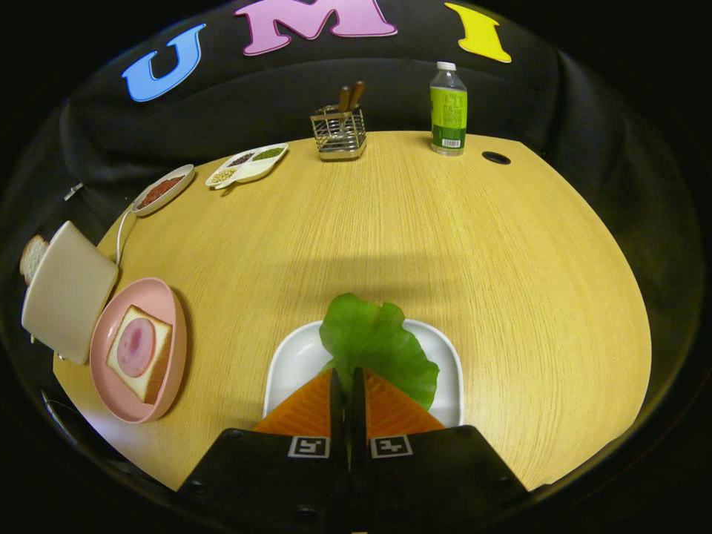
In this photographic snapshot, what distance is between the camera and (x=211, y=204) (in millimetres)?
372

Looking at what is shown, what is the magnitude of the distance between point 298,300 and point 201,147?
68.1 cm

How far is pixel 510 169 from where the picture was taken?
342 millimetres

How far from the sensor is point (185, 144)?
20.04 inches

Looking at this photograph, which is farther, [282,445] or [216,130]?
[216,130]

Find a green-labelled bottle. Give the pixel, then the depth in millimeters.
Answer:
(447, 110), 293 millimeters

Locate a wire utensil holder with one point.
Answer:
[337,133]

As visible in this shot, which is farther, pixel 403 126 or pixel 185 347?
pixel 403 126

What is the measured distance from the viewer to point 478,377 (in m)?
0.15

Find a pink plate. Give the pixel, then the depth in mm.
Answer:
[165, 311], 209 mm

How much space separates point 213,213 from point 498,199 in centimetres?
43.8

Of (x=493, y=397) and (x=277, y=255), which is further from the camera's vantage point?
(x=277, y=255)

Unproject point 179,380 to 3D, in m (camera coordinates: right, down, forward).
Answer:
(-0.163, 0.117, 0.155)

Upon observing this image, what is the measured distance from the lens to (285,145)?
465 millimetres

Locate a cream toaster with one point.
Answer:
(67, 291)

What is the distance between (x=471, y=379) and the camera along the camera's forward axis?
150 millimetres

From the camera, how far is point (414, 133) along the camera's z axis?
469 mm

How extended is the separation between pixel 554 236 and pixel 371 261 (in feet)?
0.79

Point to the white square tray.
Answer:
[293,364]

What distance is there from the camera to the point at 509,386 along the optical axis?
5.46 inches

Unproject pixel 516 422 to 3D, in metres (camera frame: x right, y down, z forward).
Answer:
(0.125, 0.134, 0.116)

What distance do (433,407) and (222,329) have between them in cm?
19.9
